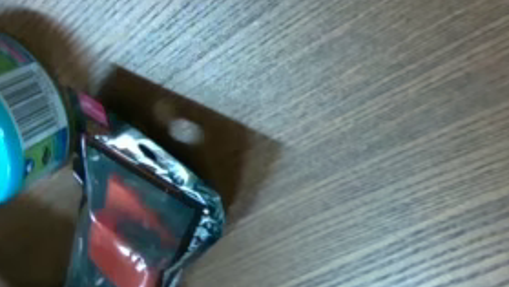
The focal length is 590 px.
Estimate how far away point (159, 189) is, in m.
0.243
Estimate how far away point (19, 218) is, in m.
0.303
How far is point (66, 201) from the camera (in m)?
0.285
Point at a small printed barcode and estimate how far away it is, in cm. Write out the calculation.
Position in the image: (24, 86)
Endpoints: (15, 70), (47, 134)
Size in the image = √((47 - 15)² + (134 - 70)²) = 72 px
Real size ≈ 2.8 cm
Distance from the camera = focal length · real size / size in the image = 590 · 2.8 / 72 = 22.9 cm
